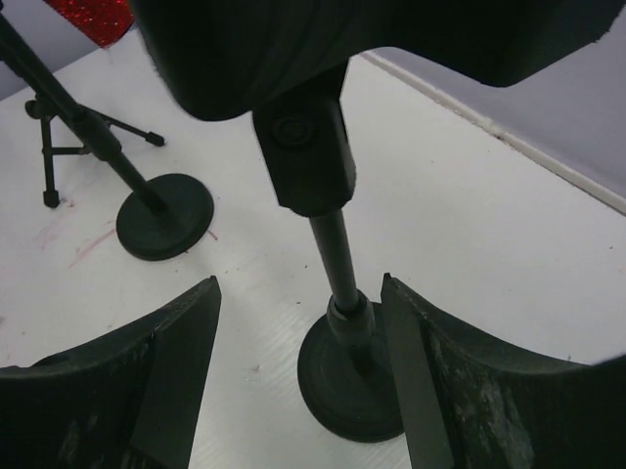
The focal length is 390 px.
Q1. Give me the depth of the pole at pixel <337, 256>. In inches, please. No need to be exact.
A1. 6

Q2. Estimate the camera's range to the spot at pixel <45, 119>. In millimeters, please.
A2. 429

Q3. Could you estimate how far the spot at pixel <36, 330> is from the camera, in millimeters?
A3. 383

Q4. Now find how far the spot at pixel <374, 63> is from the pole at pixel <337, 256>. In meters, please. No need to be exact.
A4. 0.46

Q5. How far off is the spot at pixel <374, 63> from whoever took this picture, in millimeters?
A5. 522

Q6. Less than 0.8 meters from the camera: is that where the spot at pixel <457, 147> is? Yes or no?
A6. Yes

